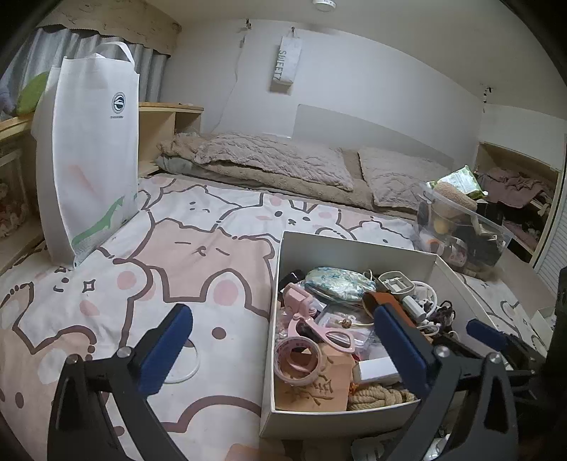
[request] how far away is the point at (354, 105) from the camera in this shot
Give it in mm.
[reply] 1034
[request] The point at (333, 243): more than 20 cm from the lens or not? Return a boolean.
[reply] true
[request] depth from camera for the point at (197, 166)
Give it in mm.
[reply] 795
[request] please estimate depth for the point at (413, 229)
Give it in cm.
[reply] 70.5
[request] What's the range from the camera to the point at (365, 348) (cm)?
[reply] 20.1
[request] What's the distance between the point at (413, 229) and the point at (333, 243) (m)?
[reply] 0.554
